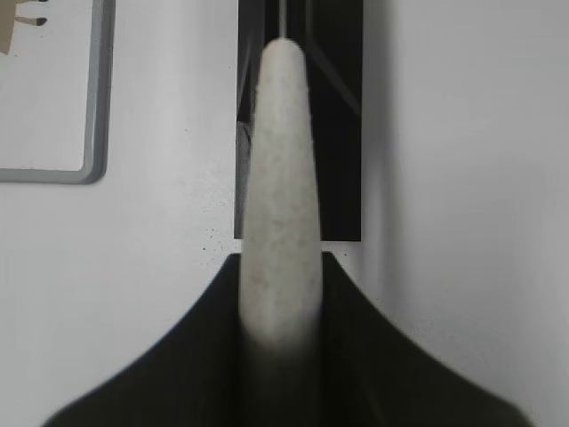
Query: what is distance between the pale speckled handle seen at (282, 178) and the spot at pixel (270, 307)
(in centimeters)
Result: 3
Query: So how much further back is the spot at pixel (393, 69) than the pale speckled handle seen at (282, 178), then? (in centimeters)
Result: 18
Query: Kindly provide the distance between the spot at pixel (18, 230) and the spot at pixel (389, 173). (in centimeters)
Result: 24
Query: is the spot at pixel (452, 296) further away than 10 cm from cam
Result: yes
